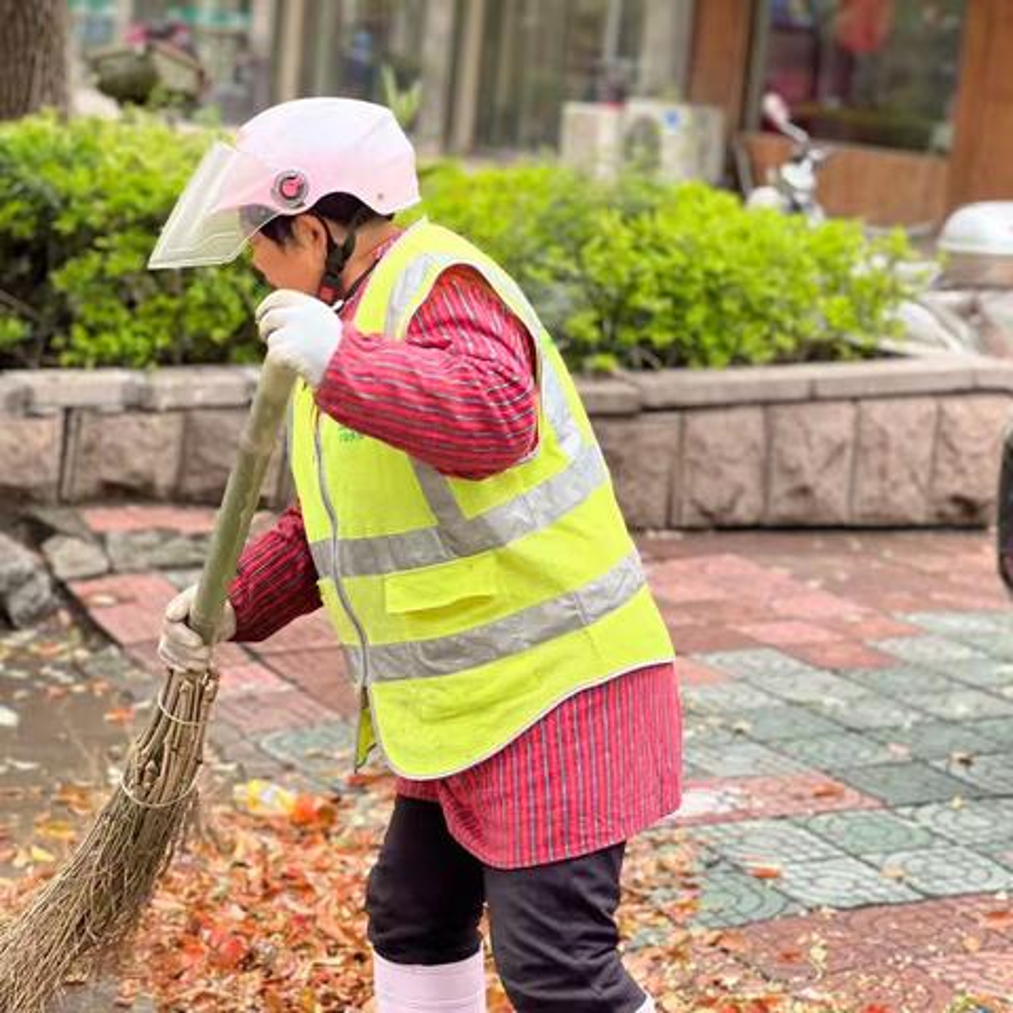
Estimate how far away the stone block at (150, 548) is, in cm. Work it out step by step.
Edge pixels: (106, 551), (208, 547)
Physical size ≈ 29.0 cm
Apparent size = √((208 - 106)² + (551 - 547)²) = 102 px
Focal length ≈ 3240 px
Depth = focal length × physical size / apparent size = 3240 × 29.0 / 102 = 921.2 cm
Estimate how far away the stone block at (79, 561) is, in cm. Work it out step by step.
Edge pixels: (45, 559), (108, 559)
Physical size ≈ 18.0 cm
Apparent size = 108 - 45 = 63 px
Depth = focal length × physical size / apparent size = 3240 × 18.0 / 63 = 925.7 cm
